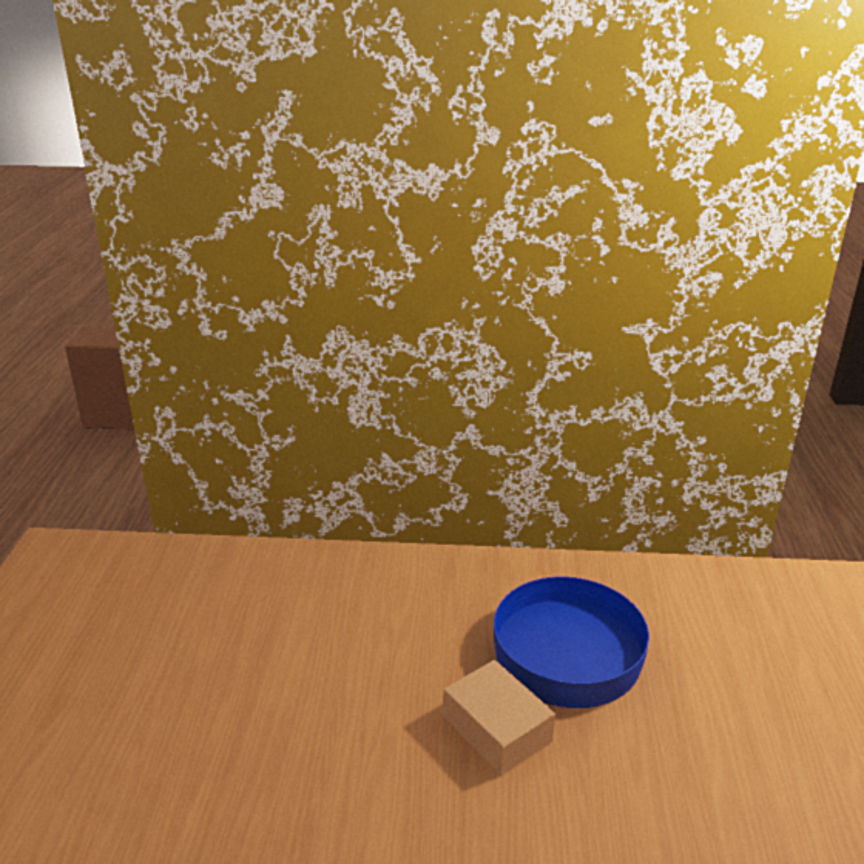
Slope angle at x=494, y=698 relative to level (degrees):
0
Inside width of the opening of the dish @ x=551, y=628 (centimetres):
14
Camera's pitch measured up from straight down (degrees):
59
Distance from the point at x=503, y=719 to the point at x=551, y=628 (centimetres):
16
